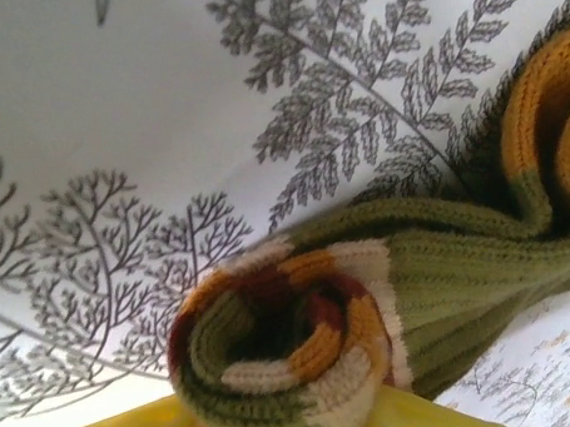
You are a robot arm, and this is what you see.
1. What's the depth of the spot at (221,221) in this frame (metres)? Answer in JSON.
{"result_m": 0.074}
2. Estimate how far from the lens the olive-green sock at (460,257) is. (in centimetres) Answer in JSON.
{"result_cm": 8.6}
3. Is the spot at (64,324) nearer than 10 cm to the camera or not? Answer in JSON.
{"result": true}
